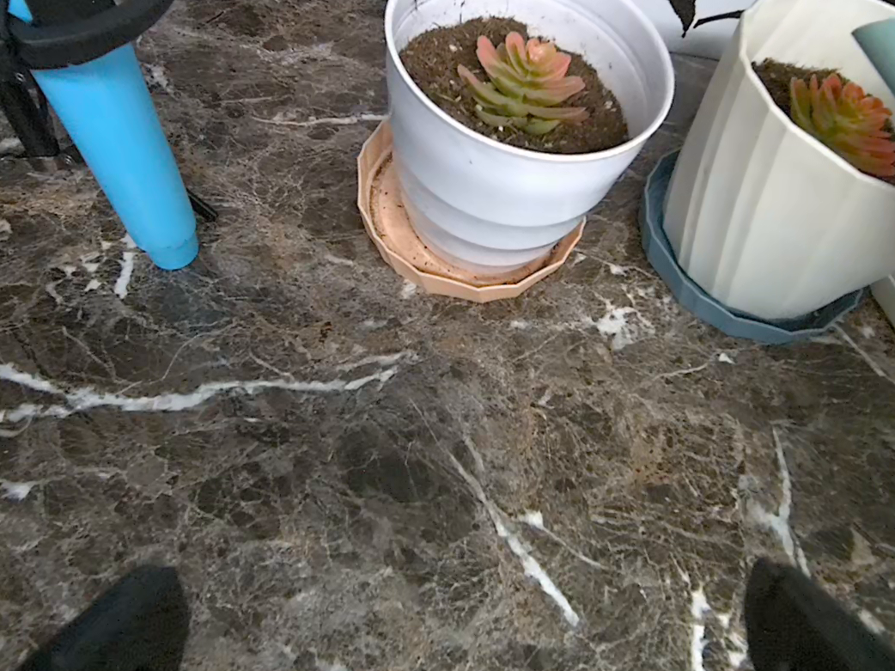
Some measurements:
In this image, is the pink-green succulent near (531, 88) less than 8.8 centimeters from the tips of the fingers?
No
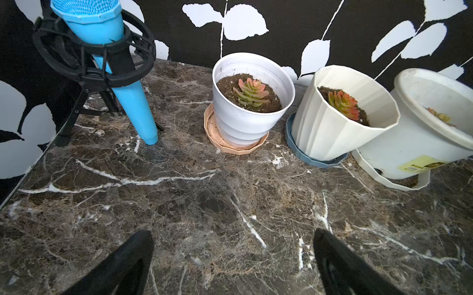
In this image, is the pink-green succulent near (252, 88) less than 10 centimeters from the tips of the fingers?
No
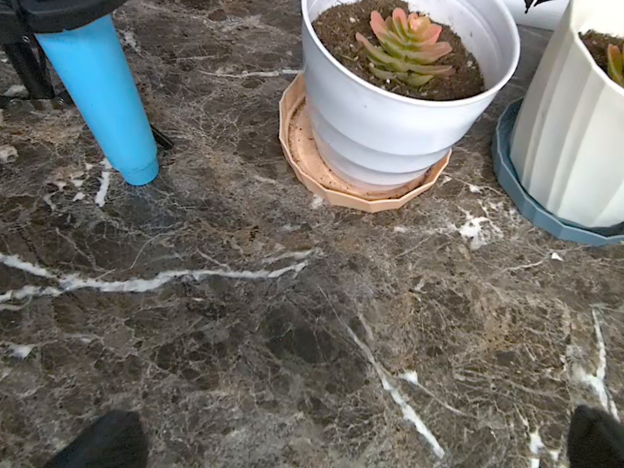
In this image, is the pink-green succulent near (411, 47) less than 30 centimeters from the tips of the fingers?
Yes
